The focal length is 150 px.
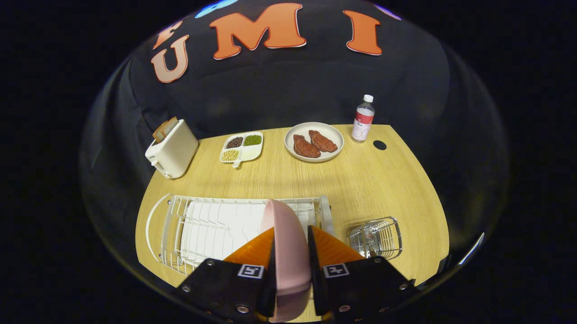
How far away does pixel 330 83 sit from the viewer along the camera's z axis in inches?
18.19

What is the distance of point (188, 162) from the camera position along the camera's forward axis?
0.464 metres

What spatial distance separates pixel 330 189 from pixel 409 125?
0.651m

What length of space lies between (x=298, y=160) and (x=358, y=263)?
39.2 centimetres

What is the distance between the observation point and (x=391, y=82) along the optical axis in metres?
0.408

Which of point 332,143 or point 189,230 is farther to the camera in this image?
point 332,143

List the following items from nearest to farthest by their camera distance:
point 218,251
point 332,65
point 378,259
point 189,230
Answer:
1. point 378,259
2. point 218,251
3. point 189,230
4. point 332,65

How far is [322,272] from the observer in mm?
62

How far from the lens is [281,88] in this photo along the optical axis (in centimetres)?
49.2

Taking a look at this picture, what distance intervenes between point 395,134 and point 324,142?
34.0cm

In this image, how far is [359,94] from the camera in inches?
19.36

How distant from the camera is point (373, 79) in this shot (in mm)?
419

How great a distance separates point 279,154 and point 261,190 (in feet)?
0.495

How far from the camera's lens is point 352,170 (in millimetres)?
404

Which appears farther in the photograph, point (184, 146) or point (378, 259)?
point (184, 146)

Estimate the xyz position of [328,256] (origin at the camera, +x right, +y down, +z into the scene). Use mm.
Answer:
(25, 71, 84)

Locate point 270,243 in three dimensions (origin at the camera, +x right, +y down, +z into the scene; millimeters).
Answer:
(-19, 71, 106)

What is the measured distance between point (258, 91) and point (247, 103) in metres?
0.076

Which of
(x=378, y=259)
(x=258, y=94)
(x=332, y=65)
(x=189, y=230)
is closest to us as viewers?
(x=378, y=259)

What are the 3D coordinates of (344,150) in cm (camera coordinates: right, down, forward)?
(16.8, -6.7, 46.2)

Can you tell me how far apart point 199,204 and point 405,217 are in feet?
1.833

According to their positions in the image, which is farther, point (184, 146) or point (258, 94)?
point (258, 94)

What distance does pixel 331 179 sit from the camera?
0.388 metres
